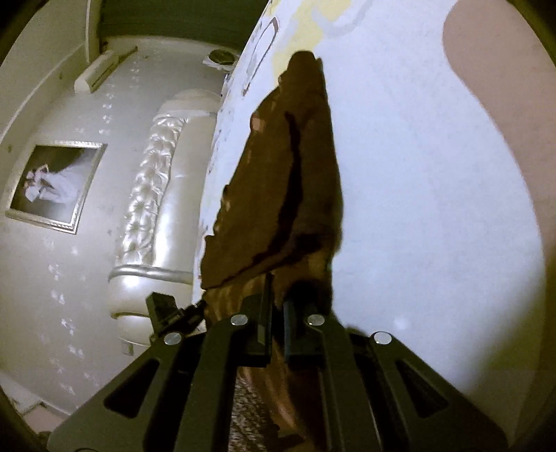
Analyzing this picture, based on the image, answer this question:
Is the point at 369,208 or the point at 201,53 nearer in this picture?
the point at 369,208

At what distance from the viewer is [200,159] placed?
4.292ft

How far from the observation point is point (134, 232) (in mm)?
1105

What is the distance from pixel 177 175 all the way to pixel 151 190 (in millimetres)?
208

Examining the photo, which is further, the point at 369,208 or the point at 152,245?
the point at 152,245

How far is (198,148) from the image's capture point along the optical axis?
4.362 ft

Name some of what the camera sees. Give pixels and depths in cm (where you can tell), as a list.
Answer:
- garment (278, 181)
- padded headboard (156, 209): 117.1 cm

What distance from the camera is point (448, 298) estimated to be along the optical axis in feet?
0.20

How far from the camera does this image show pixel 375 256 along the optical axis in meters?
0.11

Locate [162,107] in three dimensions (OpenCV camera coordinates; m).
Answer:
(-0.996, -1.001, 1.424)

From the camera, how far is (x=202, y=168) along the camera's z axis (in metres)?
1.29

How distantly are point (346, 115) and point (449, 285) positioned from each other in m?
0.13

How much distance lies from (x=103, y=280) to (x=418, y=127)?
172.9 centimetres

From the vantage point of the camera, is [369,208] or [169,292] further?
[169,292]

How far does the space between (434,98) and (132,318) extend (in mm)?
1406

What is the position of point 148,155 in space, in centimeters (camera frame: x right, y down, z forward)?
(-95.6, -51.0, 129.0)

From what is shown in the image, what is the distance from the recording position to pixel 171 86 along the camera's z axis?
165.2 cm

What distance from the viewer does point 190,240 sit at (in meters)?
1.14
